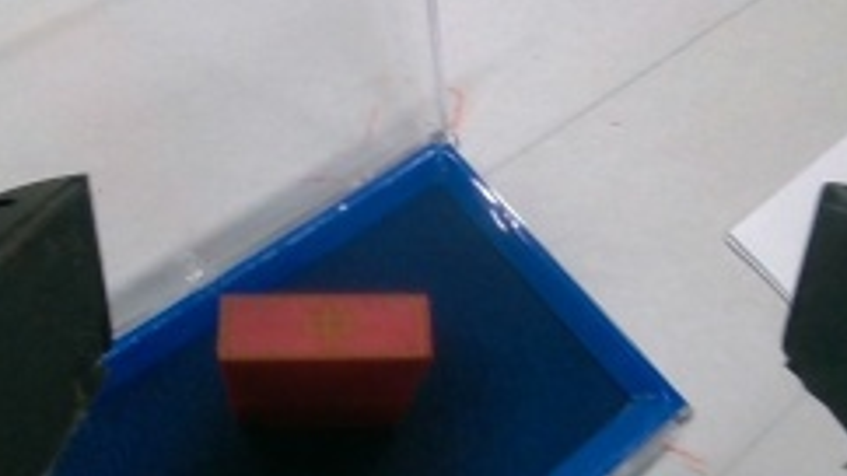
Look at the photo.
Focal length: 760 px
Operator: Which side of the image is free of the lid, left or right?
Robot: right
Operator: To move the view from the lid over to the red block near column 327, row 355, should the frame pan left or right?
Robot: right
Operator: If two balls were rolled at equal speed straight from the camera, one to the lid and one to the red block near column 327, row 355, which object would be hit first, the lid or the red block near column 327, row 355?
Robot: the red block
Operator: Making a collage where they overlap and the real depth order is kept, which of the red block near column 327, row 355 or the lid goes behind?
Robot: the lid
